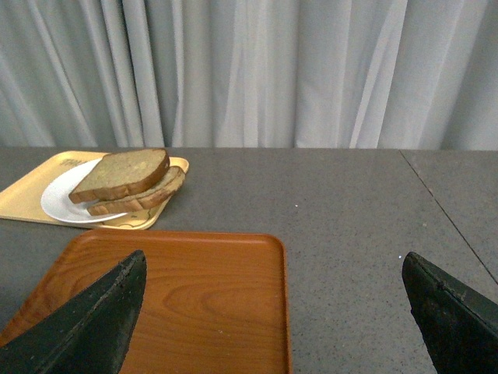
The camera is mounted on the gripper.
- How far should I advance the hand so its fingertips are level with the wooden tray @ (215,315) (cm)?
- Approx. 15.5 cm
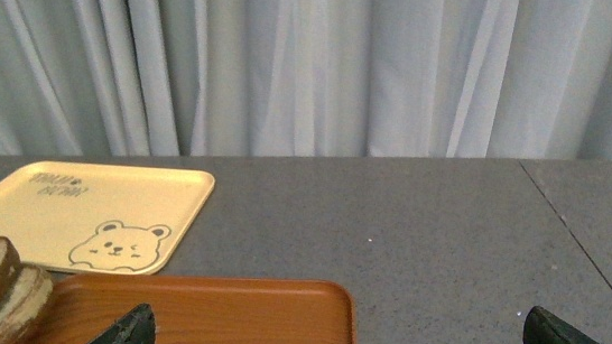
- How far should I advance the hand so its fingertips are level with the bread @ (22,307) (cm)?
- Approx. 18.5 cm
